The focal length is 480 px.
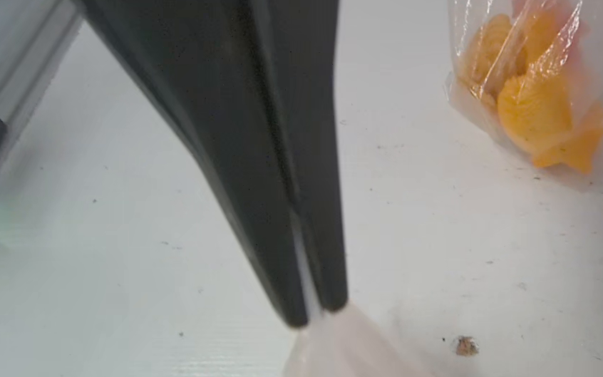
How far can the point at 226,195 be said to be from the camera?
7.4 centimetres

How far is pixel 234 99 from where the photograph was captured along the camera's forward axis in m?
0.068

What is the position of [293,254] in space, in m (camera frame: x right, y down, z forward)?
(-0.001, 0.011, 0.082)

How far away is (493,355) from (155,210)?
0.223 meters

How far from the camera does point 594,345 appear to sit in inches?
8.14

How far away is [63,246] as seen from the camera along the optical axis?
12.70 inches

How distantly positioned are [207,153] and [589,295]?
0.737 ft

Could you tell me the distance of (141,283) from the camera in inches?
11.45

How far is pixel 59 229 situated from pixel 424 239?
0.235 metres

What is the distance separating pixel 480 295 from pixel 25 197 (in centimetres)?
31.1

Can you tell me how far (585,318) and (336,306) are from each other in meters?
0.189

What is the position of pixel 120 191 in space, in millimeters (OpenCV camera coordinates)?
(-119, 3, 342)

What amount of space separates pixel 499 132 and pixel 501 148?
0.062 ft

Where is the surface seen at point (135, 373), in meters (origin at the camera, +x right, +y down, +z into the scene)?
(-0.084, 0.091, 0.257)

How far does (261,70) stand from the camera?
0.069 meters

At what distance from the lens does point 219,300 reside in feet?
0.894

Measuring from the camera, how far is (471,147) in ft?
0.973

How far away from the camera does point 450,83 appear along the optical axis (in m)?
0.305
